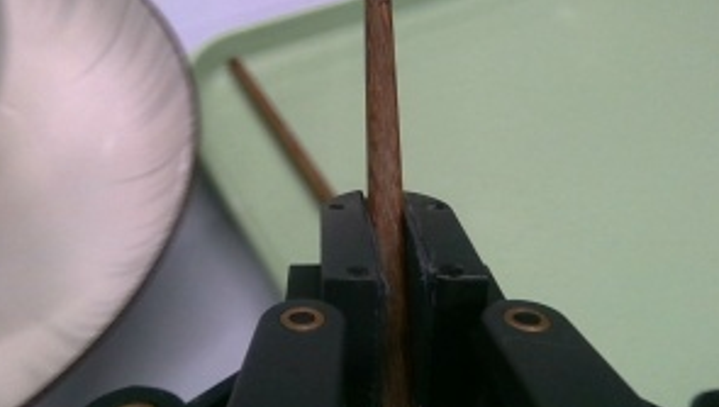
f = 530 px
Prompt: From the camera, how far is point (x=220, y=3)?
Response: It's about 21.4 cm away.

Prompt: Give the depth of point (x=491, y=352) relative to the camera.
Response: About 6.8 cm.

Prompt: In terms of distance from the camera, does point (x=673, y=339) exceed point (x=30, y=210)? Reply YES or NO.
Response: YES

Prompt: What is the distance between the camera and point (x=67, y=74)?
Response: Estimated at 17.0 cm.

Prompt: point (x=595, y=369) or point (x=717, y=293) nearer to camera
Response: Point (x=595, y=369) is the nearer one.

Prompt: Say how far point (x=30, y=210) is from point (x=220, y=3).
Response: Close to 11.4 cm.

